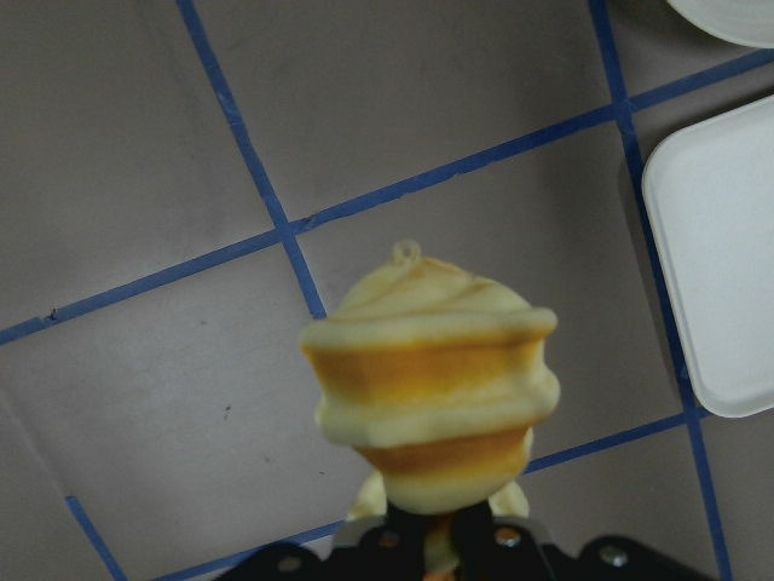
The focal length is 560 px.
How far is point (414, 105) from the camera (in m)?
0.36
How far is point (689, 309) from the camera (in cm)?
40.6
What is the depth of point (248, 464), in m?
0.44
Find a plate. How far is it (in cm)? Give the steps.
Location: (708, 178)
Edge pixels: (708, 120), (708, 408)
Apparent span = 408 - 120 = 288 px
Real span ≈ 21.0 cm
Distance from the camera = focal length · real span / apparent span = 560 · 21.0 / 288 = 40.8 cm
